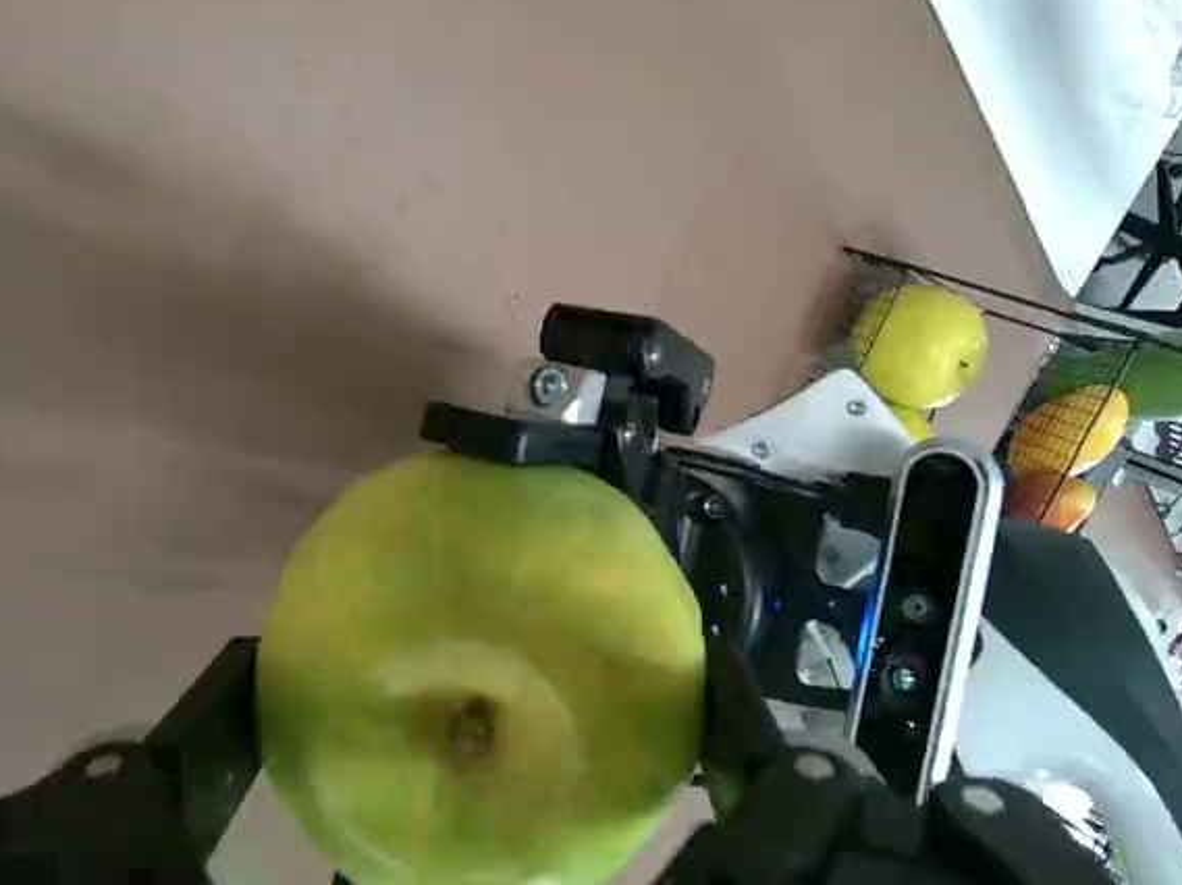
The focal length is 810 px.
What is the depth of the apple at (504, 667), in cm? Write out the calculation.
Real size ≈ 7.3 cm
Edge pixels: (258, 667), (705, 667)
Size in the image = 705 - 258 = 447 px
Depth = focal length * real size / size in the image = 810 * 7.3 / 447 = 13.2 cm
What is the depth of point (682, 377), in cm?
19.7
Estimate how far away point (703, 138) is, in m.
0.57
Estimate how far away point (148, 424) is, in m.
0.41
